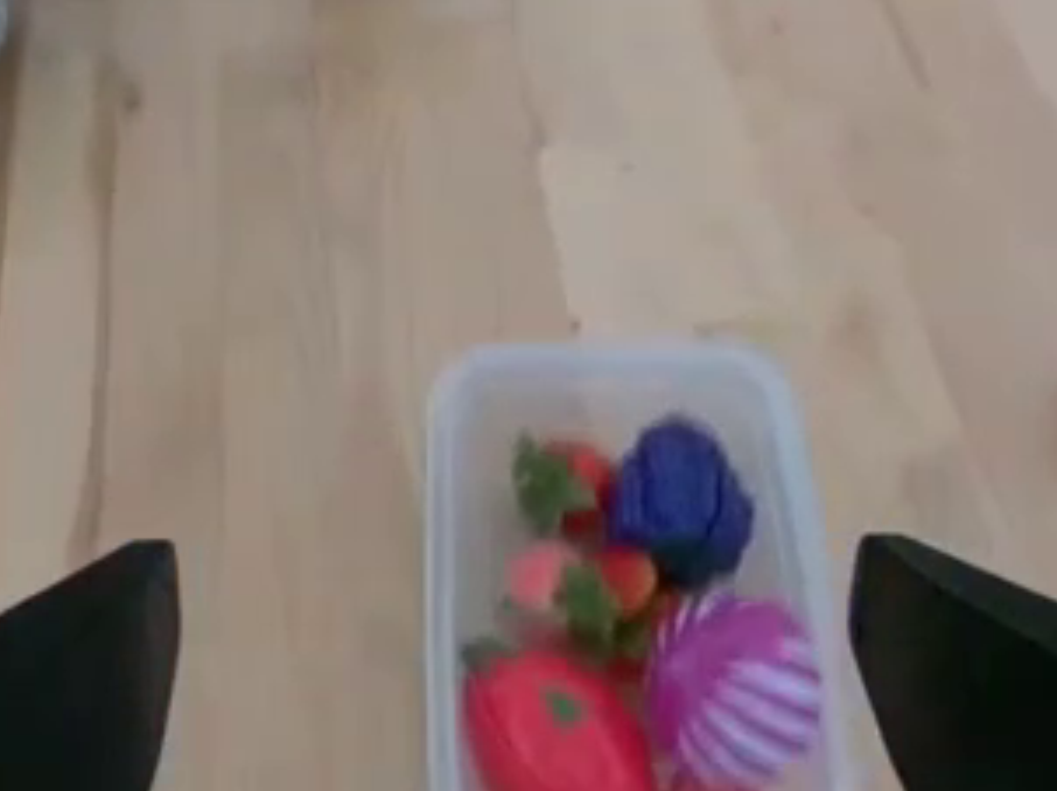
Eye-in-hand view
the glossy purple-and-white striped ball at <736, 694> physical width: 1.8 inches
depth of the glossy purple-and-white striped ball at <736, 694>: 12.3 inches
